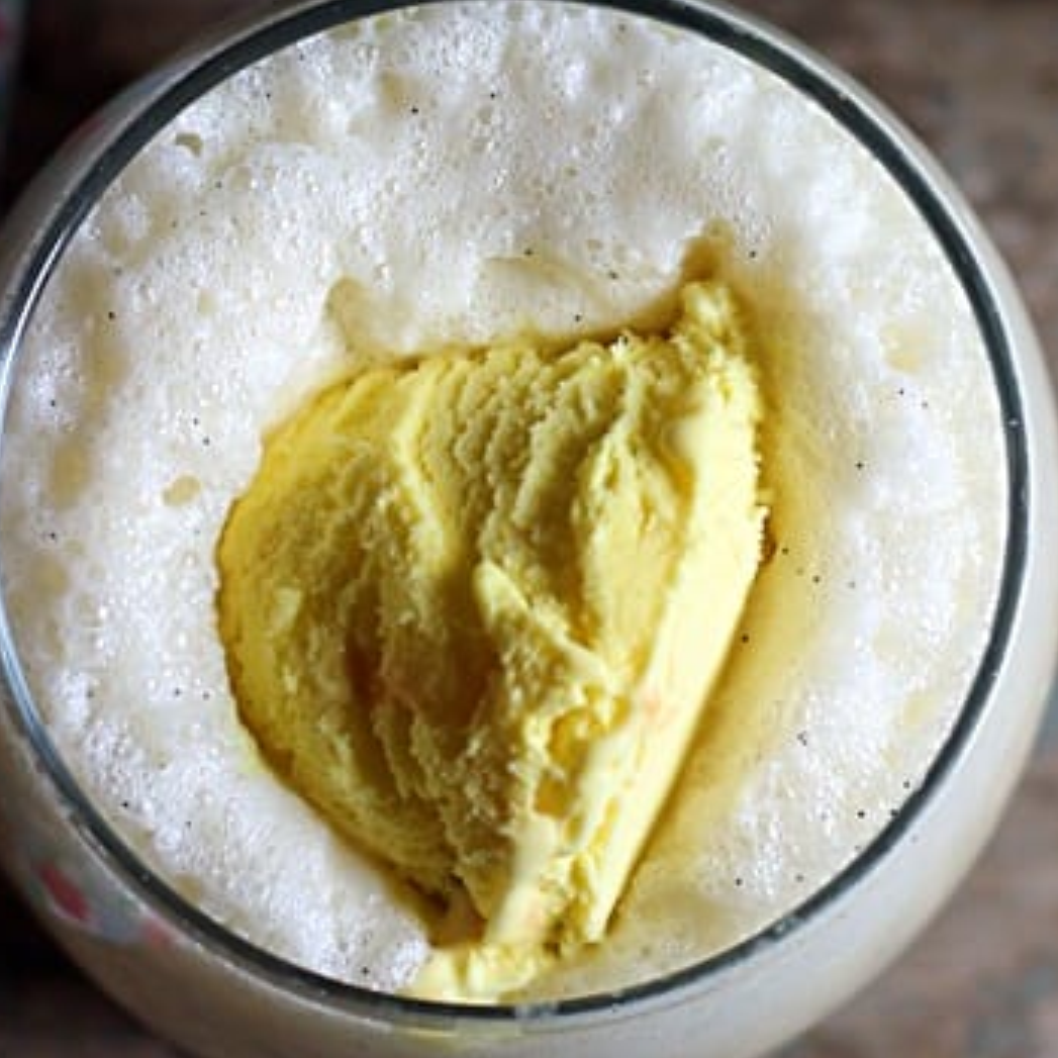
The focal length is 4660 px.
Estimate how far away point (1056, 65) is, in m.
0.388
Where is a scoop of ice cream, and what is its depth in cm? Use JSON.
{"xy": [498, 613], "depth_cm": 30.3}
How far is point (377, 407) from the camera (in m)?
0.313
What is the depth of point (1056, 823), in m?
0.377
